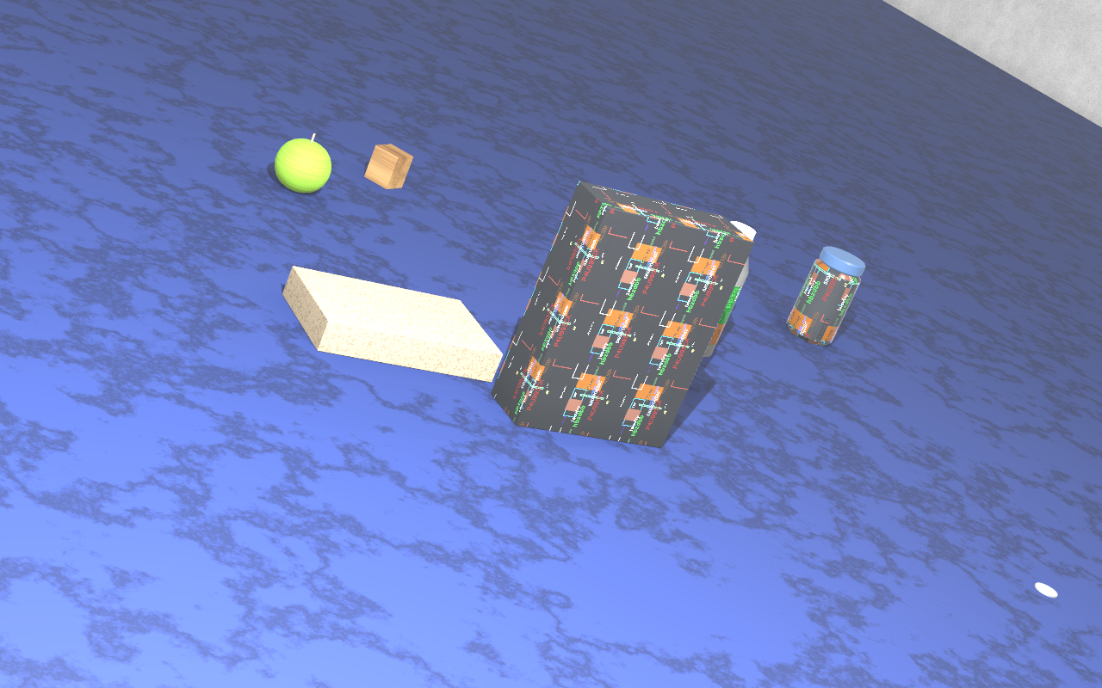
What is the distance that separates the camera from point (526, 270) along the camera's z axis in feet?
6.703

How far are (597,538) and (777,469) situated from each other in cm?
35.4

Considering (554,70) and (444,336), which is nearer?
(444,336)

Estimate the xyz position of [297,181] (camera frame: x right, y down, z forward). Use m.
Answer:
(-0.272, -0.175, 1.958)

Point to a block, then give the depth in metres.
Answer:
(388, 166), 2.114 metres

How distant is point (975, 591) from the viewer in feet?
5.514

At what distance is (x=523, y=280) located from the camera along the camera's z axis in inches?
78.92

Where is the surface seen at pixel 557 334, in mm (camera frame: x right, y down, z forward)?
(6, -8, 1592)

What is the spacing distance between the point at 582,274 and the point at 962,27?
4.827 metres

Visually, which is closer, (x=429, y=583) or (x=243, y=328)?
(x=429, y=583)

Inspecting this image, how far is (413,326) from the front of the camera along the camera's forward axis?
1658mm

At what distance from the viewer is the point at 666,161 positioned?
9.238 feet

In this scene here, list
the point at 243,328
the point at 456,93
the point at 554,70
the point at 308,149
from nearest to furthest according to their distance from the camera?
the point at 243,328, the point at 308,149, the point at 456,93, the point at 554,70

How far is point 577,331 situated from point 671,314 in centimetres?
9.3

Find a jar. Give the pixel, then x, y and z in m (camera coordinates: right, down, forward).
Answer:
(826,296), at (0.329, -0.057, 2.186)

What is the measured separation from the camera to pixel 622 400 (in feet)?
5.438

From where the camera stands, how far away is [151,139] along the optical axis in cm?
195.8

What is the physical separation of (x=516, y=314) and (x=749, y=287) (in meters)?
0.528

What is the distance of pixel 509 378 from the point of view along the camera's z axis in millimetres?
1642
